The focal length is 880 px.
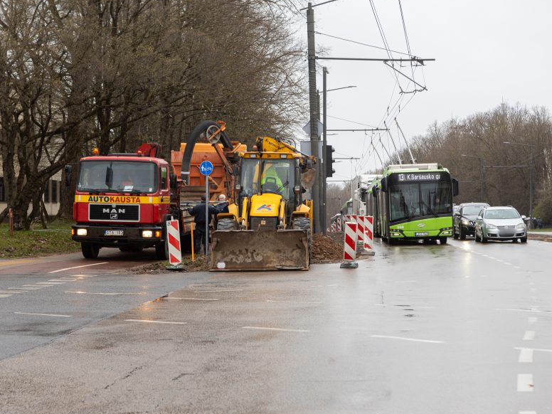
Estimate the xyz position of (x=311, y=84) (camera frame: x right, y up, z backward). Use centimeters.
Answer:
(118, 412, -2944)

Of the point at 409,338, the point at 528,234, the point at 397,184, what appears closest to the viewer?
the point at 409,338

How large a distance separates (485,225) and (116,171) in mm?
16679

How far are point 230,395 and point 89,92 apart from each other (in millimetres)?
24713

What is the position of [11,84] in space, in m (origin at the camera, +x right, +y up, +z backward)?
(-8.70, 4.03, -28.64)

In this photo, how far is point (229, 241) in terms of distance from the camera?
67.2 ft

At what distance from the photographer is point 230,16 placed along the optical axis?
31.8 m

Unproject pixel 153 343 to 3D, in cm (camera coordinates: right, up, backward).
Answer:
(-133, -149, -950)

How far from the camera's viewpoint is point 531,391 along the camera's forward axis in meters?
6.81

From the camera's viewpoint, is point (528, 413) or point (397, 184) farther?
point (397, 184)

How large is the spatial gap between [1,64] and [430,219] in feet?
54.7

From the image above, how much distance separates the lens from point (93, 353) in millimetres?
8957

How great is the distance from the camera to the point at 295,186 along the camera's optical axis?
22098 millimetres

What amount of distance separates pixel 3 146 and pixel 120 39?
1106 centimetres

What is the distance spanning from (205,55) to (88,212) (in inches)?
312

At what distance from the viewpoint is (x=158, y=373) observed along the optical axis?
778 centimetres

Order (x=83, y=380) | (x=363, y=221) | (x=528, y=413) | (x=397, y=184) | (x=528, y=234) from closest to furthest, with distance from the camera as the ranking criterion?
(x=528, y=413)
(x=83, y=380)
(x=363, y=221)
(x=397, y=184)
(x=528, y=234)

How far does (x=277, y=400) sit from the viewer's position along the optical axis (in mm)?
6619

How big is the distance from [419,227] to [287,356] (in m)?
26.0

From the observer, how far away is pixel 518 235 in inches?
1362

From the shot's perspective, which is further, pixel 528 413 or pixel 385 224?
pixel 385 224

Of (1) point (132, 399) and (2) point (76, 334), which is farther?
(2) point (76, 334)

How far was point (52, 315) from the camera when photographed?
39.9 ft
